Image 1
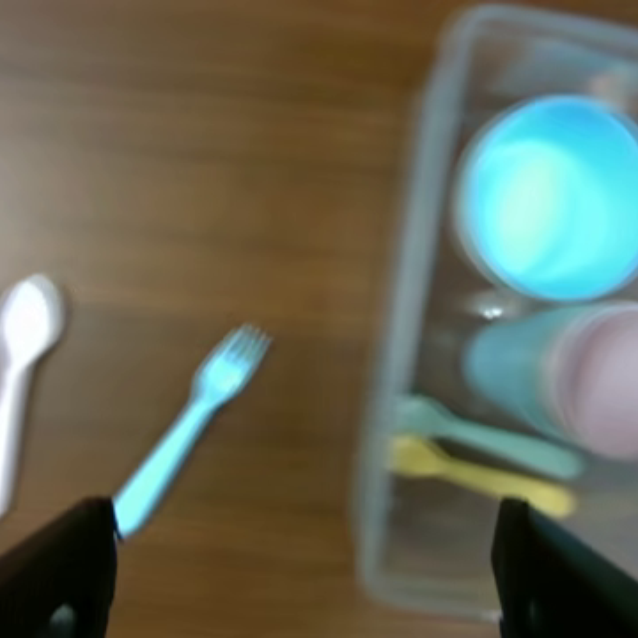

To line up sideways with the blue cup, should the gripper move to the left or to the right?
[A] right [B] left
[A]
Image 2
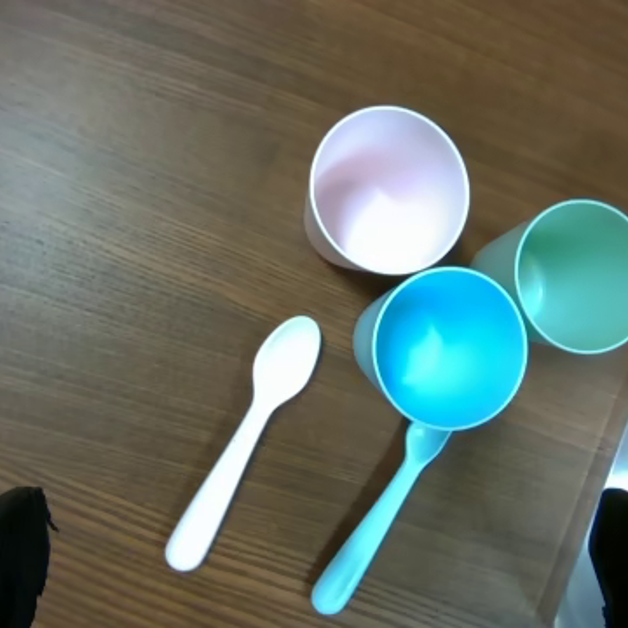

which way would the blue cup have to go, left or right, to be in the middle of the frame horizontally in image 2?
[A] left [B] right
[A]
